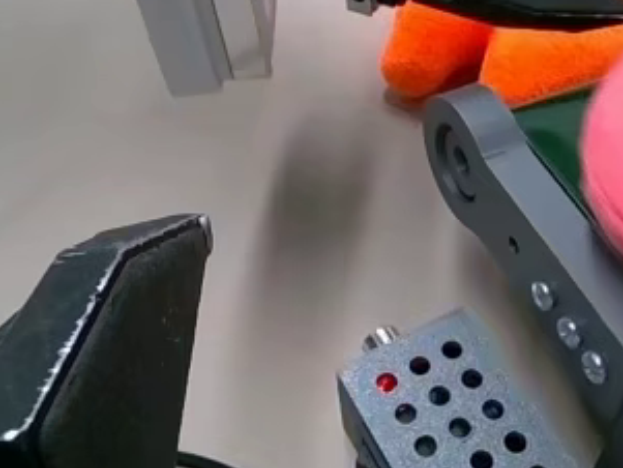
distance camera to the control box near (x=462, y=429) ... 20.5 centimeters
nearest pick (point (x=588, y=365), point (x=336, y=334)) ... Point (x=588, y=365)
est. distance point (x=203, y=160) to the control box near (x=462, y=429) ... 14.2 centimeters
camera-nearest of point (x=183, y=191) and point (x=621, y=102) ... Point (x=621, y=102)
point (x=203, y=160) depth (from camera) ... 29.8 centimeters
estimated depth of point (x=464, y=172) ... 22.4 centimeters
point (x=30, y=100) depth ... 32.3 centimeters
